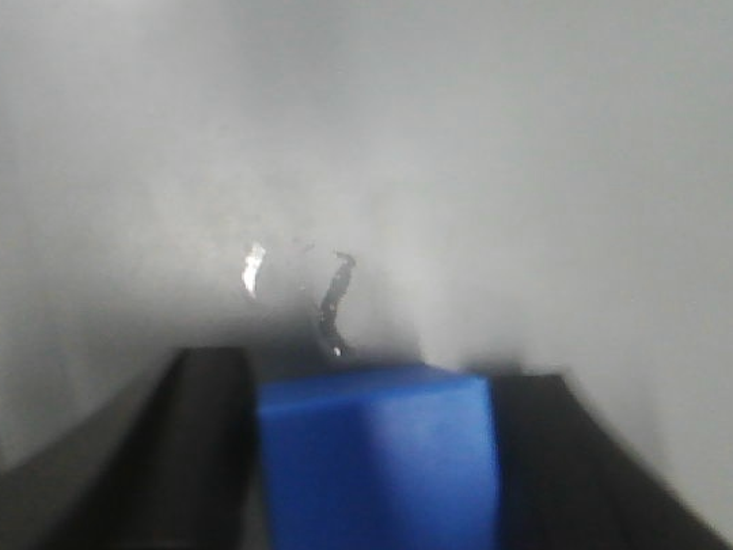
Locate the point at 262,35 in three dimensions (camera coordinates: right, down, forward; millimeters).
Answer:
(-21, -50, 138)

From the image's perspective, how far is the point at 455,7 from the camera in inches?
5.67

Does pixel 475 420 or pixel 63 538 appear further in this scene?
pixel 475 420

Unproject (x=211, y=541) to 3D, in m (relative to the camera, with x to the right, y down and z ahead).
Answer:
(-0.019, 0.033, 0.083)

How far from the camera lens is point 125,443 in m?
0.09

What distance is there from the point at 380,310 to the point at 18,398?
2.79 inches

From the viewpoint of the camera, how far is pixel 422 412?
0.10m

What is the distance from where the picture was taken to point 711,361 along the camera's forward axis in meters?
0.15

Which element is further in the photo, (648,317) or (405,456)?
(648,317)

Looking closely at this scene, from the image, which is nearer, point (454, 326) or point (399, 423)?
point (399, 423)

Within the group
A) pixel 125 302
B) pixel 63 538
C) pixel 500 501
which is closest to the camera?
pixel 63 538

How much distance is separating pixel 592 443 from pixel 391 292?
0.06 metres

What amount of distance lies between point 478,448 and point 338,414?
2.2 centimetres

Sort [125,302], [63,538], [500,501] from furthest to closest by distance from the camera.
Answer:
[125,302] > [500,501] > [63,538]

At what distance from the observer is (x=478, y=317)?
0.14 m

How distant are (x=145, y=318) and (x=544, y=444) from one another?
0.08 metres

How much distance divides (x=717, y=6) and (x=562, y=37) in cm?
4.2

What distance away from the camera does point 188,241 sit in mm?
134

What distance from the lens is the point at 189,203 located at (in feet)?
0.44

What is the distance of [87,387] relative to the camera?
0.13 m

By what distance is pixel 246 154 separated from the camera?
0.448 ft

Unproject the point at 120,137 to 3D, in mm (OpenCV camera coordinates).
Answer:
(-49, -27, 133)

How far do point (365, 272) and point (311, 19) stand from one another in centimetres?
5.4
